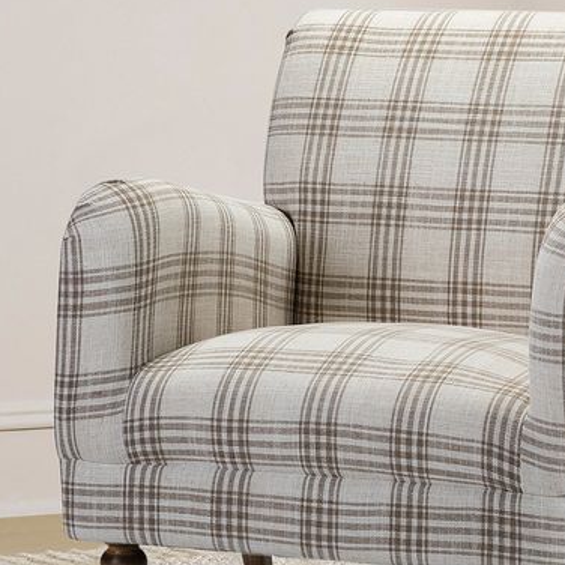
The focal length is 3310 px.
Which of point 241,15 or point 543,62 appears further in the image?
point 241,15

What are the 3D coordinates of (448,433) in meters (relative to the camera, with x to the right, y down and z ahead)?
(0.18, 0.17, 3.64)

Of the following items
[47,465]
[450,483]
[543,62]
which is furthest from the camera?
[47,465]

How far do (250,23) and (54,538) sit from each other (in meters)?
1.14

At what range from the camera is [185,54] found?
6.08 m

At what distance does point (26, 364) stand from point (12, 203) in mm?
301

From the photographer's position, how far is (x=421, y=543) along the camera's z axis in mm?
3683

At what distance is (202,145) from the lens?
6.13m

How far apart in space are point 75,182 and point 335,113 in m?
1.40

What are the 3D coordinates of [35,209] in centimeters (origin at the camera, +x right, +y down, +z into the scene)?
(-44, -13, 594)

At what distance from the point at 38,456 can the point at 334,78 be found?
1.53m

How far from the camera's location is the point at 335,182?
4.63m

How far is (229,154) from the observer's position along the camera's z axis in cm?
617

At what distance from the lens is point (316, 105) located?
4699 mm

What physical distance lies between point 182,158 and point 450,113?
5.28 ft

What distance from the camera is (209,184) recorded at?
615 centimetres

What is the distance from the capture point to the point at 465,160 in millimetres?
4506

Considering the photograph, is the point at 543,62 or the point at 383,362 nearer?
the point at 383,362

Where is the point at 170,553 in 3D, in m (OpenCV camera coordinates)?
(-0.17, 0.42, 5.13)

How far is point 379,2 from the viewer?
6.35m

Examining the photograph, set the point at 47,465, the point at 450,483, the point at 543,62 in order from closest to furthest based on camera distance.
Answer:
the point at 450,483 < the point at 543,62 < the point at 47,465

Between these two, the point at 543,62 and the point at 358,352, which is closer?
the point at 358,352

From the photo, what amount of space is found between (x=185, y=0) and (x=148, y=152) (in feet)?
0.94
